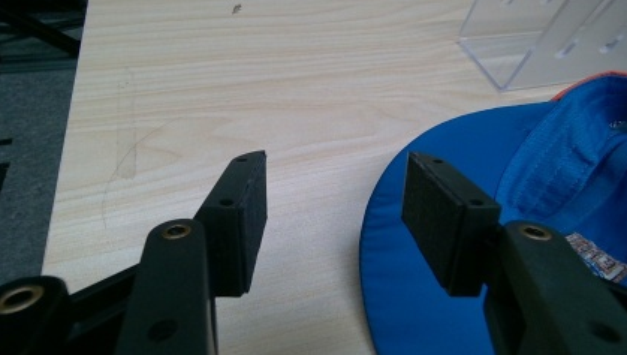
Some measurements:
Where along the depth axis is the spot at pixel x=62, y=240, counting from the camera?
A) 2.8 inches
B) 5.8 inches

B

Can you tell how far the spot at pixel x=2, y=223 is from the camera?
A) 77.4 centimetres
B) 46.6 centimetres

A

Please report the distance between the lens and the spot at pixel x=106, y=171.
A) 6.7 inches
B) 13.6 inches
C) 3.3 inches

A

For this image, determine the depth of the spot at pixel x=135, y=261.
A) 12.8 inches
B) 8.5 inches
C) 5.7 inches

C

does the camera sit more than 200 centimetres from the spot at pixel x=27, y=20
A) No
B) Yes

A

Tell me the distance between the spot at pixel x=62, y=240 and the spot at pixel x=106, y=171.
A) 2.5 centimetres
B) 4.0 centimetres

B

